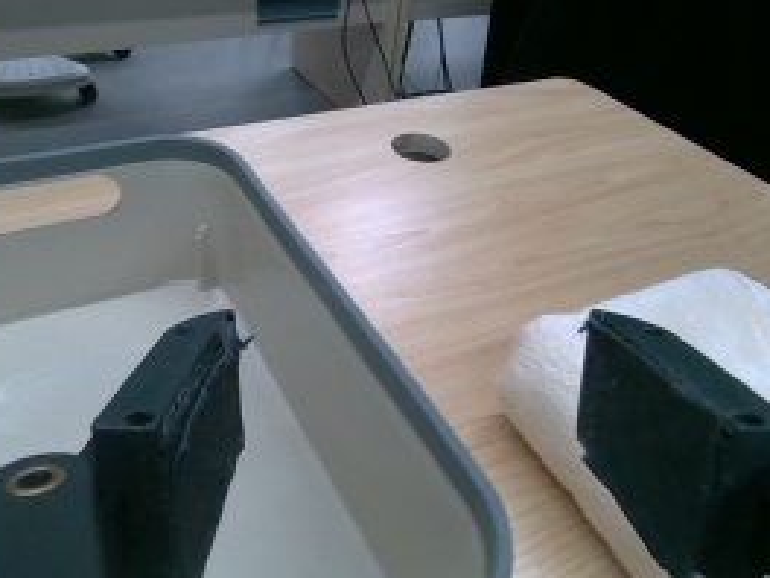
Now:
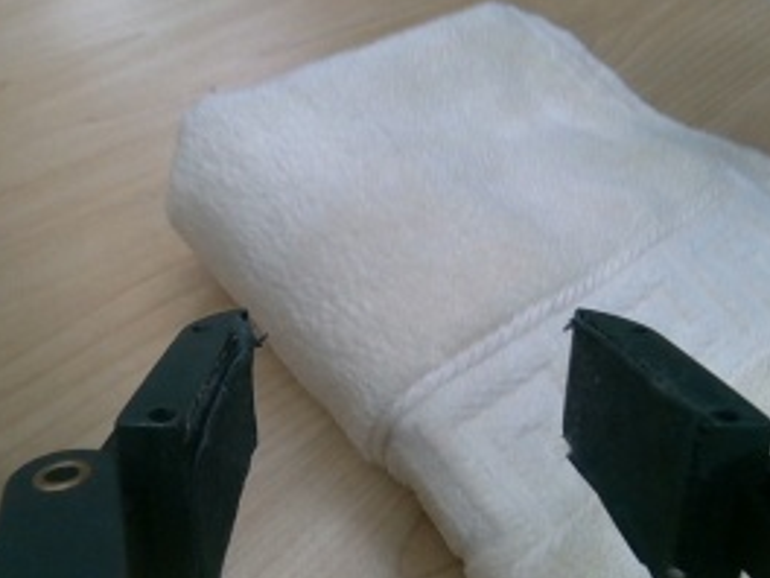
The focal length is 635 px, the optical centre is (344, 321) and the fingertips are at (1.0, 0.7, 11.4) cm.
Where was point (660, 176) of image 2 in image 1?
out of view
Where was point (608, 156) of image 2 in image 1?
out of view
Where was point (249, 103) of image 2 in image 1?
[573, 326]
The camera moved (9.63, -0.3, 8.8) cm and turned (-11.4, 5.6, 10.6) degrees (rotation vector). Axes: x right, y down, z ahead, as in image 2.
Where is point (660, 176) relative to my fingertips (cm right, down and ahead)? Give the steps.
Match in image 1: out of view, so can't triangulate
Depth by eye ~ 19.7 cm
Right of the camera = (x - centre x) * depth / focal length = (660 - 344) * 19.7 / 635 = 9.8 cm
Down from the camera = (y - centre y) * depth / focal length = (176 - 321) * 19.7 / 635 = -4.5 cm
From the fingertips = (right, down, depth) - fingertips = (9.8, -4.5, 19.7) - (1.0, 0.7, 11.4) = (8.8, -5.2, 8.3) cm
Would closing now pinch that exact spot? no
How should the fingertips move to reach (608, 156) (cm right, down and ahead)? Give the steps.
Match in image 1: out of view, so can't triangulate
Depth by eye ~ 20.3 cm
Right of the camera = (x - centre x) * depth / focal length = (608 - 344) * 20.3 / 635 = 8.4 cm
Down from the camera = (y - centre y) * depth / focal length = (156 - 321) * 20.3 / 635 = -5.3 cm
From the fingertips = (right, down, depth) - fingertips = (8.4, -5.3, 20.3) - (1.0, 0.7, 11.4) = (7.4, -6.0, 8.9) cm
Would closing now pinch that exact spot? no
